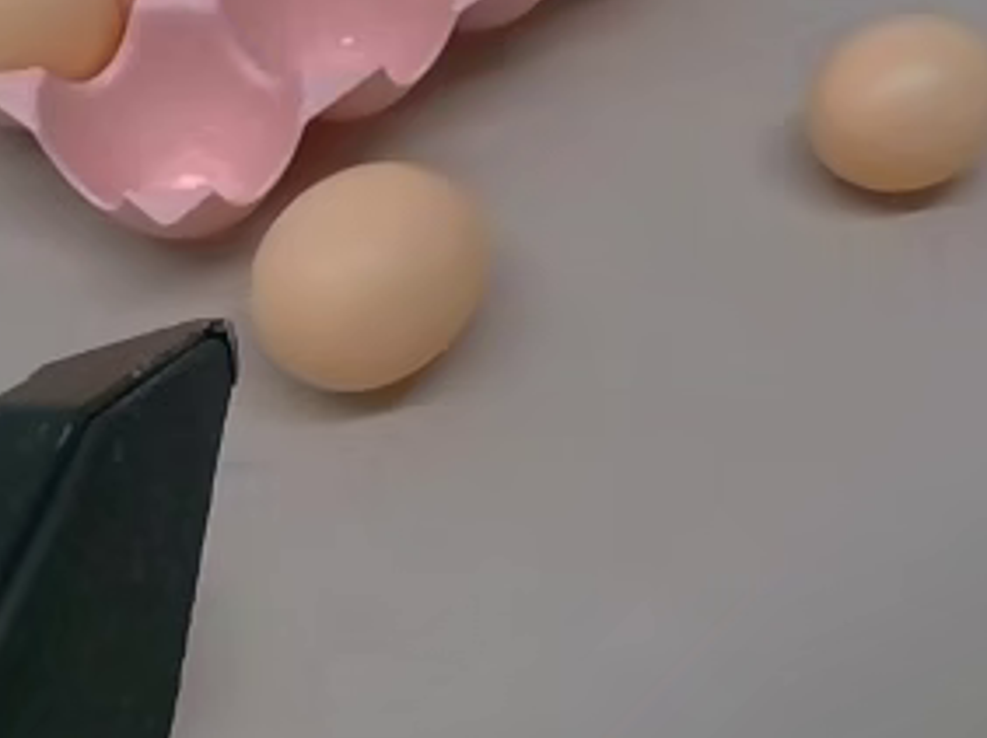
### What's the range from the camera to the egg at 369,274? Reply in plain English.
The range from the camera to the egg at 369,274 is 233 mm.

### Tell me if the egg at 369,274 is wider than 21 mm. Reply YES or NO.
YES

